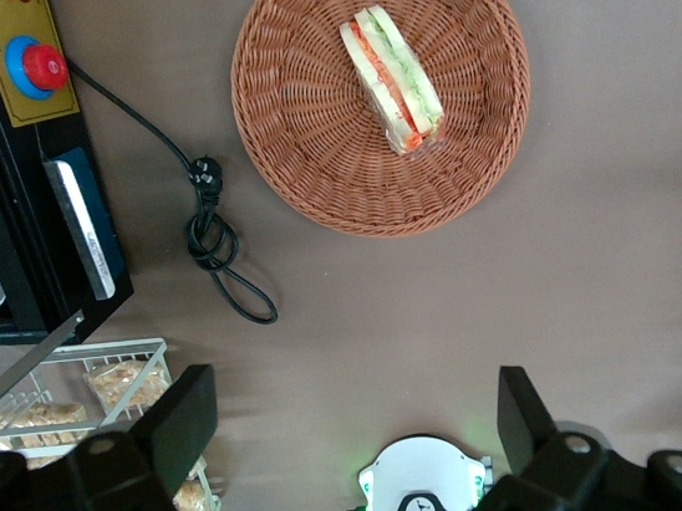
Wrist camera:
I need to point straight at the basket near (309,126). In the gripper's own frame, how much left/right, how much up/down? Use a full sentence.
In the gripper frame, pointing the fingers straight at the basket near (309,126) calls for a shift of 0.081 m left and 0.092 m up.
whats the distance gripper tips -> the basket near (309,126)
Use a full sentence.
Measured at the fingertips, my distance to the basket is 0.403 m.
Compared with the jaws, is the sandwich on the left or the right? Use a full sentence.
Relative to my fingers, the sandwich is on my right.
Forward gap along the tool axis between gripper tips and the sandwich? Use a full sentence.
The forward distance from the fingertips along the gripper's axis to the sandwich is 0.279 m.
